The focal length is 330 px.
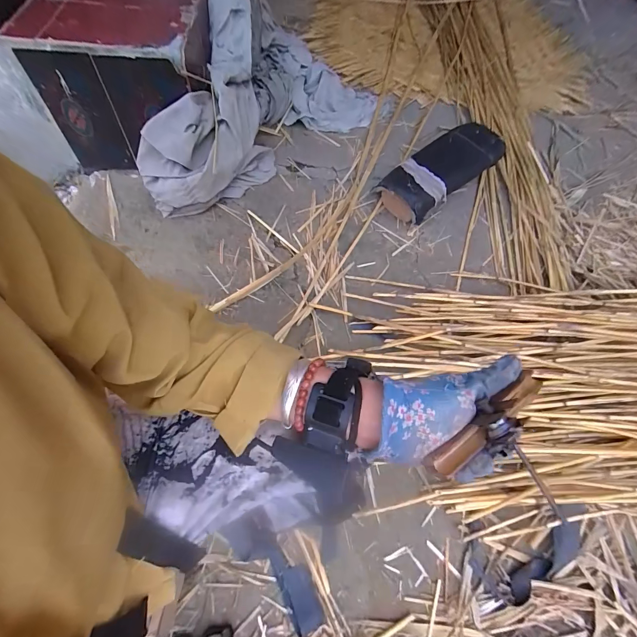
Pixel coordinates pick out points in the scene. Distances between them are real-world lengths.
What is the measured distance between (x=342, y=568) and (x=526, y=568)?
350 mm

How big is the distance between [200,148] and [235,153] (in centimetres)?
10.1

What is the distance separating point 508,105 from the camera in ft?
3.902

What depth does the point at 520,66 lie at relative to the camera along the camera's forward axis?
142.5 centimetres

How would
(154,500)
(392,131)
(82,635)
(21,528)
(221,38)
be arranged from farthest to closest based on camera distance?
(392,131), (221,38), (154,500), (82,635), (21,528)

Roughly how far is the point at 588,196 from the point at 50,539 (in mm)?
1396

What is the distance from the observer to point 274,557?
632 millimetres

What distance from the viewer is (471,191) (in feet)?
3.322

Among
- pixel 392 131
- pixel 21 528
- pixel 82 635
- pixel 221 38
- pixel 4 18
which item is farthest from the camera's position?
pixel 392 131

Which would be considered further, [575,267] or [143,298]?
[575,267]

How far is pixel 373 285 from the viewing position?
34.35 inches

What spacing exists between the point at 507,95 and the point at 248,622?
1.725 metres

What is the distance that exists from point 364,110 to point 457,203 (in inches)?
20.59

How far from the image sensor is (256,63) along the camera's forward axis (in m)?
1.123

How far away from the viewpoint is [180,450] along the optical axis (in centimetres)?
32.6

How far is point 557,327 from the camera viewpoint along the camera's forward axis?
2.457 ft

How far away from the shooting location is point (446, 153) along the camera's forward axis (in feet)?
3.092

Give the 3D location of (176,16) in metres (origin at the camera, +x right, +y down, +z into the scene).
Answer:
(-0.340, -0.719, 0.732)

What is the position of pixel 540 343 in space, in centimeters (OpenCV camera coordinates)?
(49.3, 5.3, 75.2)

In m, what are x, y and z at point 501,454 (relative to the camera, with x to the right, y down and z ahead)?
(0.138, 0.102, 0.258)

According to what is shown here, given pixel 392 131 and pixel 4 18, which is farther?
pixel 392 131

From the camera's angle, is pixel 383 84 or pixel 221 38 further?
pixel 383 84

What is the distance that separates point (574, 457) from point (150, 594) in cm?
73.4
